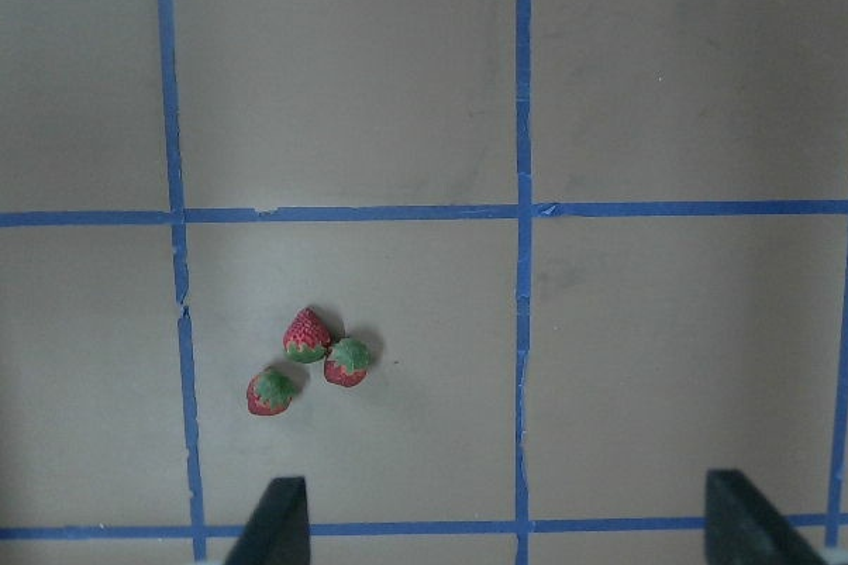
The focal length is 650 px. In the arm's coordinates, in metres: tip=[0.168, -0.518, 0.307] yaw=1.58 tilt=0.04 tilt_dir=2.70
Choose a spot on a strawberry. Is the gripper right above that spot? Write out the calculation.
Strawberry: pixel (307, 338)
Going straight down, the gripper lands at: (467, 302)
Error right in the image ≈ -0.110 m
Error up in the image ≈ -0.018 m
Image right, in the arm's axes = (cos(yaw), sin(yaw)) = (cos(1.58), sin(1.58)) = (-0.009, 1.000)
Image up, in the arm's axes = (-sin(yaw), cos(yaw)) = (-1.000, -0.009)
Move = error right · image right + error up · image up = -0.110 · (-0.009, 1.000) + (-0.018) · (-1.000, -0.009) = (0.019, -0.110) m
New position = tip + move = (0.168, -0.518) + (0.019, -0.110) = (0.187, -0.628) m
Distance to move = √(0.019² + (-0.110)²) = 0.112 m
Lined up (within 0.02 m)? 0.112 ≥ 0.02, so no
